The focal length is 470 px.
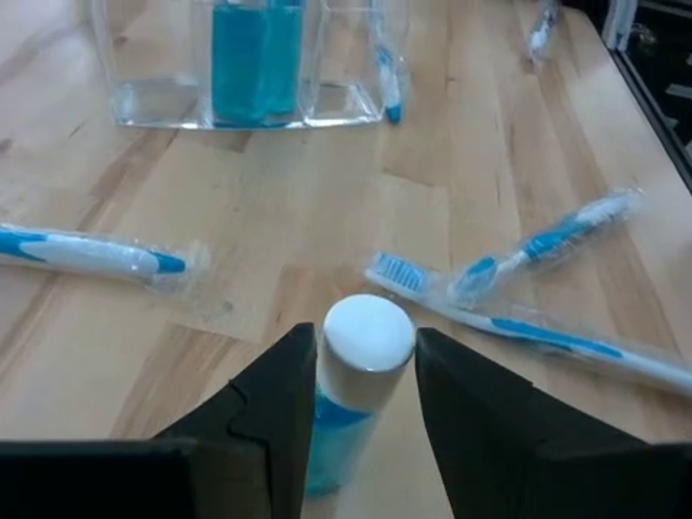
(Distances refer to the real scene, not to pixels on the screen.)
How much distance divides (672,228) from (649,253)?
4.1 cm

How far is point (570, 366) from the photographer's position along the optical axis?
22.7cm

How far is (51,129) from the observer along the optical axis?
10.63 inches

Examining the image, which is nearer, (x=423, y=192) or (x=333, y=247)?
(x=333, y=247)

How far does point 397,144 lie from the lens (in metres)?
0.325

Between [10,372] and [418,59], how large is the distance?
0.386 metres

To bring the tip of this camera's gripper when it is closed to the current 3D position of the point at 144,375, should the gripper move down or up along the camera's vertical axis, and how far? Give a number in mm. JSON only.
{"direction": "down", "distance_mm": 27}

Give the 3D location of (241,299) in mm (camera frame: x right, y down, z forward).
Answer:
(-49, 19, 217)

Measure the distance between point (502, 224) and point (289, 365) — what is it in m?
0.235

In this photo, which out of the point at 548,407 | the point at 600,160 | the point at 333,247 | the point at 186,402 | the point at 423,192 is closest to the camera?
the point at 548,407

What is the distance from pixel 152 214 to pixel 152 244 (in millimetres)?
22

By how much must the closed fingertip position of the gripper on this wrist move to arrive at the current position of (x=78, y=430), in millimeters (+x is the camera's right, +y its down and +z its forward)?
(-103, 43, 55)

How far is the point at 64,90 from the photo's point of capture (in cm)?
29.7

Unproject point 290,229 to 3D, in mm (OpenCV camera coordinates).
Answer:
(-31, -16, 253)

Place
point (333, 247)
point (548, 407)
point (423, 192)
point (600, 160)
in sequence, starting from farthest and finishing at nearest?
point (600, 160), point (423, 192), point (333, 247), point (548, 407)

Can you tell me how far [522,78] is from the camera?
43.5 cm

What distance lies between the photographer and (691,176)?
371 mm

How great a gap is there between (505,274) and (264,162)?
155 mm

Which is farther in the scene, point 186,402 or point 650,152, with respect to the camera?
point 650,152

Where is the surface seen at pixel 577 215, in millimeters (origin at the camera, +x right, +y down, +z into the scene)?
(141, -27, 291)

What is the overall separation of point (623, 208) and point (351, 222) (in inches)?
7.48

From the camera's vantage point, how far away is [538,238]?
272 mm

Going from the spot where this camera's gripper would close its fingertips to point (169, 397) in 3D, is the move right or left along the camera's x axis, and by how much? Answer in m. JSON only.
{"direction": "left", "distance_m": 0.075}

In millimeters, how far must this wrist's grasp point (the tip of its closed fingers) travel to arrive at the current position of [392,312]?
11

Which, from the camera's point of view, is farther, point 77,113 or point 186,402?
point 77,113

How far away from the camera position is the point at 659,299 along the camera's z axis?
0.893 ft

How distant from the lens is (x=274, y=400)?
7.0 centimetres
